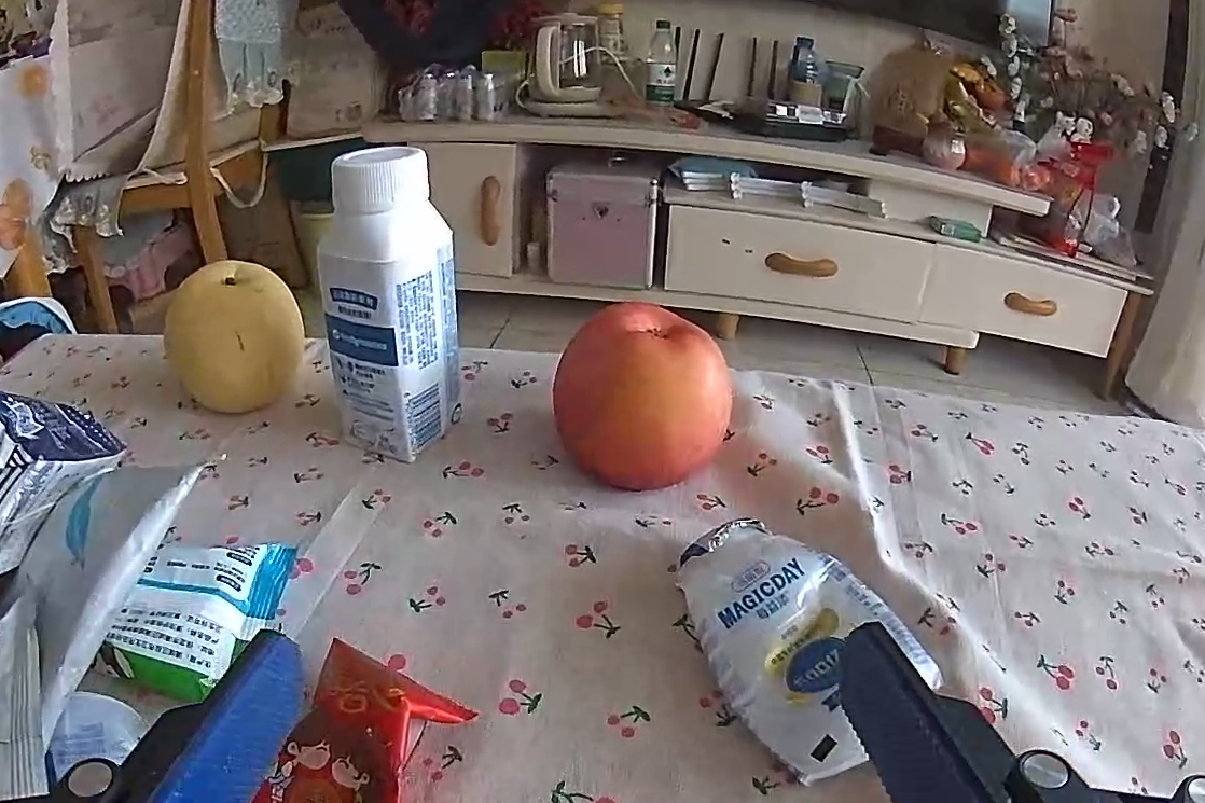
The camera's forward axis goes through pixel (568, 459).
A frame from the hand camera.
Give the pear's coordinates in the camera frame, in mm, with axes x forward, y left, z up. (299, 172, 56)
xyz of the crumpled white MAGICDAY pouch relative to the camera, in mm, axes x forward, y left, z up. (193, -66, -60)
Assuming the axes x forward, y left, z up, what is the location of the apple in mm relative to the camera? (260, -26, 21)
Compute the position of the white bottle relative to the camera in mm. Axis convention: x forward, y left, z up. (255, 75, 57)
